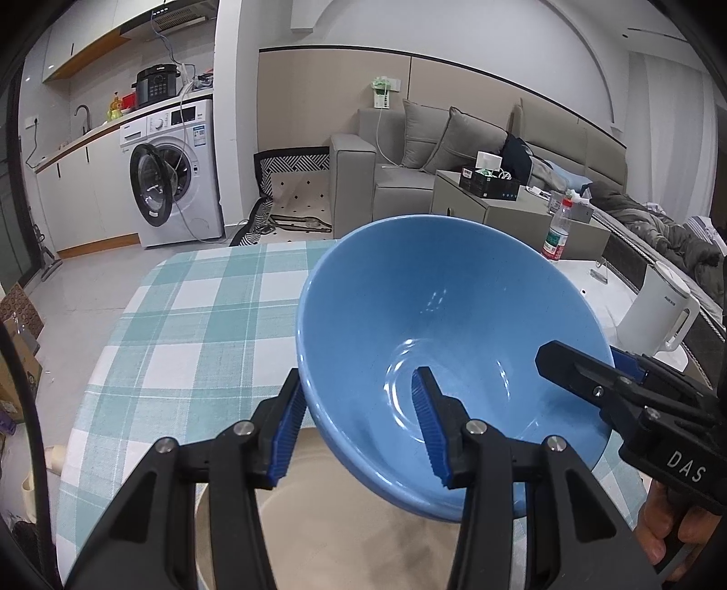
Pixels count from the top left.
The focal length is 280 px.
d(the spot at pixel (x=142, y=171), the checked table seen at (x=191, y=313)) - 1408 millimetres.
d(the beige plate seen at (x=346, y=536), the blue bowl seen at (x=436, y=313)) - 190 millimetres.
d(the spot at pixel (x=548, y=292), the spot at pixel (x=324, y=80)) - 1991 millimetres.
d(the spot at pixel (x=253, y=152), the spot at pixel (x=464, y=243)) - 1863 millimetres.
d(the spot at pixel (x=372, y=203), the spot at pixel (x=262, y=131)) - 1078 millimetres.
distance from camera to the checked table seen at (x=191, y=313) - 360 millimetres.
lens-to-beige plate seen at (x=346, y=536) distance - 162 millimetres.
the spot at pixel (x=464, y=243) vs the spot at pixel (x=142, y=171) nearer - The spot at pixel (x=464, y=243).
